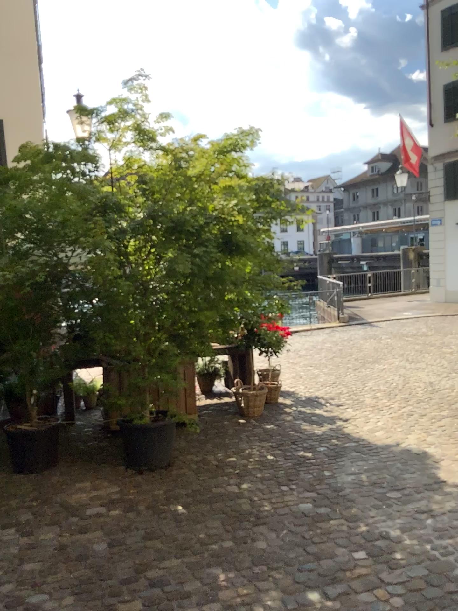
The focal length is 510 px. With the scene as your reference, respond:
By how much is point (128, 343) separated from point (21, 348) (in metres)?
0.89

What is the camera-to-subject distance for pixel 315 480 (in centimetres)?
387

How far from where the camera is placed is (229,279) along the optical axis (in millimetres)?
4082

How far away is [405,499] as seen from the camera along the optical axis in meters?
3.45

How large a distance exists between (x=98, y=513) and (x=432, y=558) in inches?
83.1

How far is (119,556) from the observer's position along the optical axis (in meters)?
2.88

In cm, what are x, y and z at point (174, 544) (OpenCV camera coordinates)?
(-33, 142, 299)

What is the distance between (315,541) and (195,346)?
6.37 ft

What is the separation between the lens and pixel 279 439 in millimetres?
4934

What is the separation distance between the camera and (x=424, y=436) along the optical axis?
475cm

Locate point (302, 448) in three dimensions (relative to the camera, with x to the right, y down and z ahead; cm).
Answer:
(66, 132, 462)

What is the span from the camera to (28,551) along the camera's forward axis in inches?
117

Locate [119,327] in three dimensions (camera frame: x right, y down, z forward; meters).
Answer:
(-0.90, 0.19, 4.12)

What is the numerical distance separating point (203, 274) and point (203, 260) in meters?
0.13

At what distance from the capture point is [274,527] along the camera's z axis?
314cm

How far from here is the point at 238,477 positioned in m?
3.99

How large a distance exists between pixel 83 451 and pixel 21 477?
724 mm
